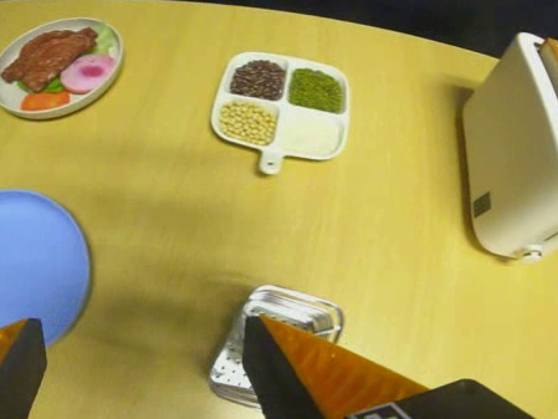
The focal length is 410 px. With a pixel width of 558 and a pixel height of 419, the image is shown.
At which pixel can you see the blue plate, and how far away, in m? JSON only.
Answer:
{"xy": [37, 267], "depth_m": 0.362}

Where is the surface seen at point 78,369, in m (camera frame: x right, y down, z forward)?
(-0.176, 0.183, 0.328)

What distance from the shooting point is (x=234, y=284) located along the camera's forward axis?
39.1 centimetres

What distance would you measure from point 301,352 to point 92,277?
0.31 metres

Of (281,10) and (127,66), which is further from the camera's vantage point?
(281,10)

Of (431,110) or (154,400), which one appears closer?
(154,400)

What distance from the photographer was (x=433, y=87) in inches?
21.76

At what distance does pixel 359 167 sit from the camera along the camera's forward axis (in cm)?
46.8

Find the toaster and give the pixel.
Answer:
[535, 168]

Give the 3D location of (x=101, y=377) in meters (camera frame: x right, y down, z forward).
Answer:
(-0.152, 0.187, 0.328)

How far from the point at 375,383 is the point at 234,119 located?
0.41 m

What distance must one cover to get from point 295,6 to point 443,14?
28.5cm

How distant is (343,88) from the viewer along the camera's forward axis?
0.51 m

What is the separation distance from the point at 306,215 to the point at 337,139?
0.12 meters

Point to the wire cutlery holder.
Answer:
(292, 317)

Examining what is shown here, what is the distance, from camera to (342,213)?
438 mm

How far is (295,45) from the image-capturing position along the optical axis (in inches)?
22.32

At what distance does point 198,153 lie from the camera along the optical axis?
17.95 inches

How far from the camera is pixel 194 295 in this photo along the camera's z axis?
14.96 inches

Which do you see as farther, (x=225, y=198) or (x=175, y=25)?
(x=175, y=25)
